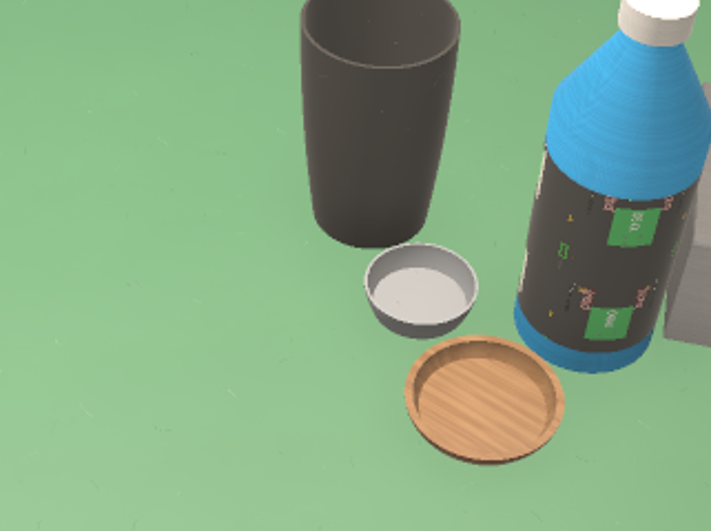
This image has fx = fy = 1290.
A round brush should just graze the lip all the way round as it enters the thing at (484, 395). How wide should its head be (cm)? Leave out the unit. 6.7
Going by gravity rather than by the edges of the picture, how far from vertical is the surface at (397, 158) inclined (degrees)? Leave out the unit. 3
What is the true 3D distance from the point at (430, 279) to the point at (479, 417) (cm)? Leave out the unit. 9.0
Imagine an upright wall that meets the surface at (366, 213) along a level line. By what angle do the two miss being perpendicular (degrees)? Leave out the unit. 85
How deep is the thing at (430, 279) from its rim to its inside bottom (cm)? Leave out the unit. 1.3
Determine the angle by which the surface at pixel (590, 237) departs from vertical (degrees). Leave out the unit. 0
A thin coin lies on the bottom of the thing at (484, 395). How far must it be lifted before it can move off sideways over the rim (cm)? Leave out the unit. 0.9
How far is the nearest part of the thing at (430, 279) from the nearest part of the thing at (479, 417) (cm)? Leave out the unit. 0.8
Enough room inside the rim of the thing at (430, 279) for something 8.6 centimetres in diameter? No
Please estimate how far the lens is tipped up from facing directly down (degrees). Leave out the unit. 45
